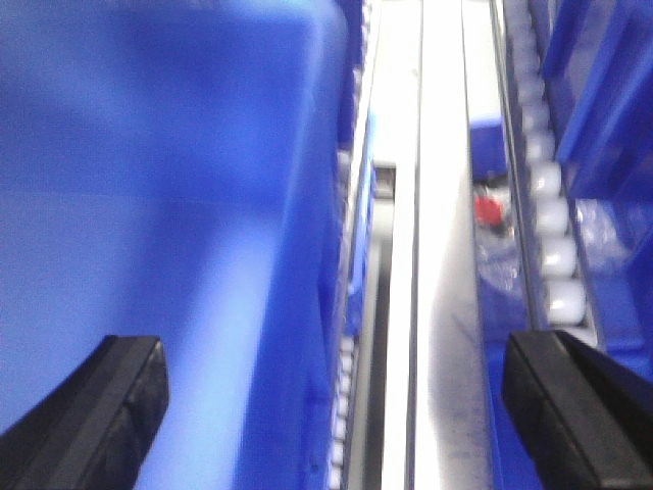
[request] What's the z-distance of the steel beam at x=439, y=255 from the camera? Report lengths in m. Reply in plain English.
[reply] The depth is 0.332m.
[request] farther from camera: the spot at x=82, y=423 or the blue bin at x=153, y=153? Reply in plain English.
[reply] The more distant is the blue bin at x=153, y=153.
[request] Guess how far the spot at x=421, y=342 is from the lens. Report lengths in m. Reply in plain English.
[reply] Depth: 0.298m.
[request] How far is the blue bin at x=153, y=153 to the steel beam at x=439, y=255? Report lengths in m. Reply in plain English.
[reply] Approximately 0.190m.
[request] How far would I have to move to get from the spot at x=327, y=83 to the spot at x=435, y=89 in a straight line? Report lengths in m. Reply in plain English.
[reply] 0.258m or so.
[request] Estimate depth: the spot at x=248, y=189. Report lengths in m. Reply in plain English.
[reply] The depth is 0.328m.
